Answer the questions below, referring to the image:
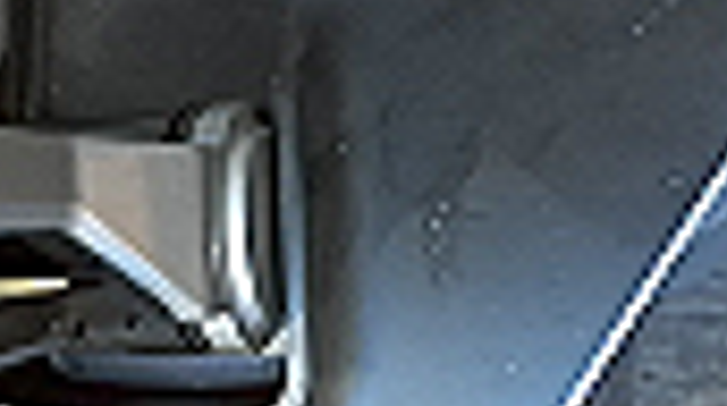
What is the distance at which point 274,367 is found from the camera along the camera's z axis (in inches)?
17.32

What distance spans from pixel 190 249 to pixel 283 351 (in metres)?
0.10

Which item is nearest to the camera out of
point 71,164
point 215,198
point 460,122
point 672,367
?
point 71,164

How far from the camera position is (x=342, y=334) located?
1.324ft

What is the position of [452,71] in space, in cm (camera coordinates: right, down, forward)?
(4.5, -6.8, 41.0)

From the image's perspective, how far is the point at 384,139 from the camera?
412 millimetres

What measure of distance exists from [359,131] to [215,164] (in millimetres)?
107

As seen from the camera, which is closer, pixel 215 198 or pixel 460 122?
pixel 215 198

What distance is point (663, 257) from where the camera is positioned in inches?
15.00

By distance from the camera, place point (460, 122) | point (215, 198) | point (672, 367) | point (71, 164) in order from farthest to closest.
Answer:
1. point (672, 367)
2. point (460, 122)
3. point (215, 198)
4. point (71, 164)

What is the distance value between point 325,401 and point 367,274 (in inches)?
2.90

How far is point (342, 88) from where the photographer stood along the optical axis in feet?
1.38

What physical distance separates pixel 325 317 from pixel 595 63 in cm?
18.9

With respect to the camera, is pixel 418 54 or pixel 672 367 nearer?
pixel 418 54

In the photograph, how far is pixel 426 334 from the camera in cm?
39.7

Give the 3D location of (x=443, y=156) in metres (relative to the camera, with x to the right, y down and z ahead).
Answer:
(0.041, -0.024, 0.406)

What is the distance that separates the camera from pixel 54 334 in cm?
25.1

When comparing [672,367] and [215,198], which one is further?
[672,367]

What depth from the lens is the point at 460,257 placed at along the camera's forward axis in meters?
0.40

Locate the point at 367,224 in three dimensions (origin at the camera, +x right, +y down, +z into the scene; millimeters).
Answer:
(1, 12, 408)

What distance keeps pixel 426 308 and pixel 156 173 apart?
0.17 metres

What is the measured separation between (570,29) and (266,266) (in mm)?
195

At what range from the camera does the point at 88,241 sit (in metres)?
0.26
